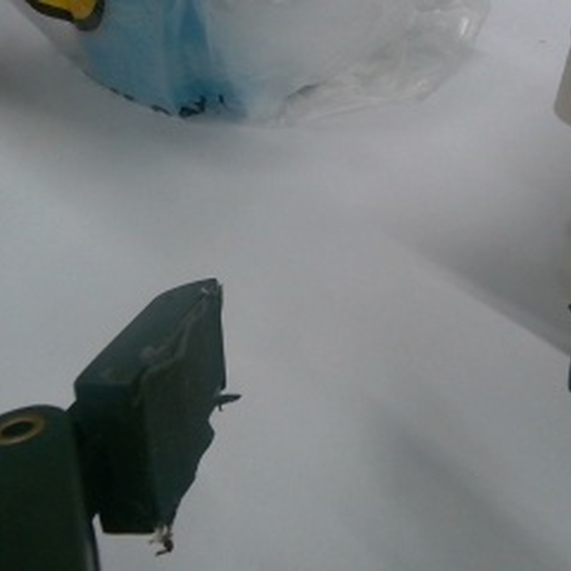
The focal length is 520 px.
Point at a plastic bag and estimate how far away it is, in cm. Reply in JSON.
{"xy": [289, 60], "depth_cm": 24.5}
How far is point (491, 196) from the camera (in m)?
0.21
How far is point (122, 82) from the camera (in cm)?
26.4
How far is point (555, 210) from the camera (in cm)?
20.6
